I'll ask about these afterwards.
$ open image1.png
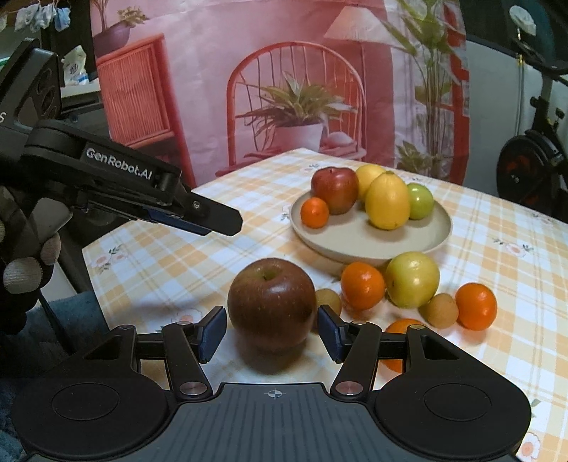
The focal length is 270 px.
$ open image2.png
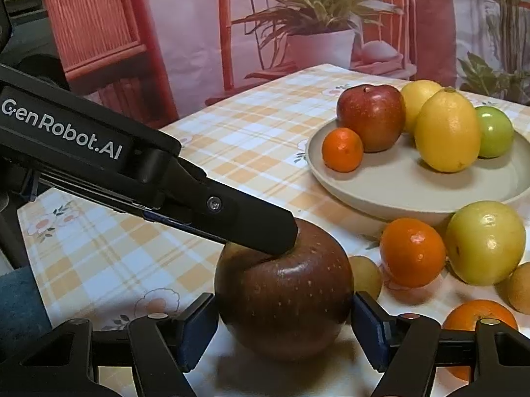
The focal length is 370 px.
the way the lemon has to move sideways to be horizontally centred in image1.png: left.
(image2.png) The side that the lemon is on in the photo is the right.
